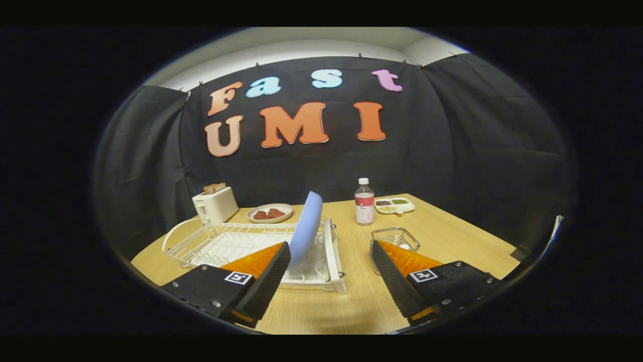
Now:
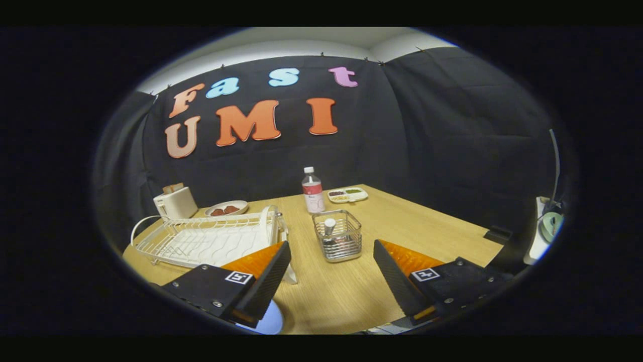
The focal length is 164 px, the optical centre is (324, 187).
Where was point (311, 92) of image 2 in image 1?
[357, 96]
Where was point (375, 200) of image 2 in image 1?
[421, 212]
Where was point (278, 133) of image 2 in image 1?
[326, 138]
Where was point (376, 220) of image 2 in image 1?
[422, 234]
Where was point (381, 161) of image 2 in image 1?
[426, 169]
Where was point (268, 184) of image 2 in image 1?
[313, 188]
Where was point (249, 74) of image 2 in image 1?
[290, 74]
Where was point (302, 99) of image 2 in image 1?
[349, 103]
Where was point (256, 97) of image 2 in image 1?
[302, 99]
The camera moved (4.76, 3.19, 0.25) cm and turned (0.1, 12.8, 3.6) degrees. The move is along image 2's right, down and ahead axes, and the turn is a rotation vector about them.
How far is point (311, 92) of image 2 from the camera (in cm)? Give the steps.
Match in image 1: (357, 96)
Lens distortion: too large to triangulate
Depth by eye ≈ 70.9 cm
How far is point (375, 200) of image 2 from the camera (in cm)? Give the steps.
Match in image 1: (421, 212)
Lens distortion: too large to triangulate
Depth by eye ≈ 58.7 cm
